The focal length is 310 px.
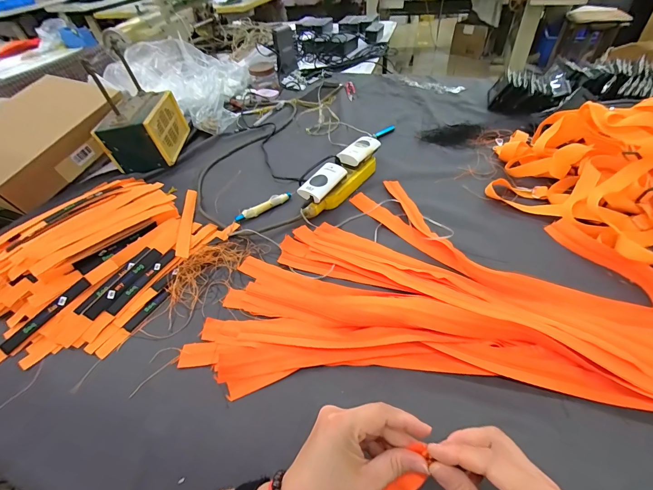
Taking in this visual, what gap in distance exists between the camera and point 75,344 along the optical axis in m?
0.44

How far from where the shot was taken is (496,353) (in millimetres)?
375

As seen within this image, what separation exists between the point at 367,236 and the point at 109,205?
1.572 feet

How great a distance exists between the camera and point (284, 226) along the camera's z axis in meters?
0.58

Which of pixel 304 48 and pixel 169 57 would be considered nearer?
pixel 169 57

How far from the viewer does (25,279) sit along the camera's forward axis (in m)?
0.47

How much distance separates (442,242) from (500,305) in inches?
4.88

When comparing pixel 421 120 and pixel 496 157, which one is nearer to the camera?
pixel 496 157

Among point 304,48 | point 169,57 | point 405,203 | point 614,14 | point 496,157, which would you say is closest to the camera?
point 405,203

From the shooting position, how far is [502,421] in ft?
1.10

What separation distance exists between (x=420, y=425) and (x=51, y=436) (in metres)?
0.42

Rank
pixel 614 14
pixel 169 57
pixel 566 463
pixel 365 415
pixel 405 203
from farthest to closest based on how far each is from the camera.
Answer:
pixel 614 14 > pixel 169 57 > pixel 405 203 > pixel 566 463 > pixel 365 415

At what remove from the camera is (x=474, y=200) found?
0.59 m

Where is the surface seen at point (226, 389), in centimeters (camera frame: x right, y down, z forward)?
(-12.4, 17.9, 38.4)

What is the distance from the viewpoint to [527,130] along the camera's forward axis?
716mm

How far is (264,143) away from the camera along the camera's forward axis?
0.80m

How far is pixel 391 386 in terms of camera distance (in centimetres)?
37.5

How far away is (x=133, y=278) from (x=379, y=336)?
399 millimetres

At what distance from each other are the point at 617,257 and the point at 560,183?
0.17 meters

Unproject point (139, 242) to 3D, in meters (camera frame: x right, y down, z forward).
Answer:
(-0.324, -0.004, 0.538)

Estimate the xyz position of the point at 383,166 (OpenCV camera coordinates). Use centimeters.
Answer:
(12.8, -17.5, 68.9)

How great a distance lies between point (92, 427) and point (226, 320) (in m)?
0.19

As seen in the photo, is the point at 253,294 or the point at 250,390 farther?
the point at 253,294
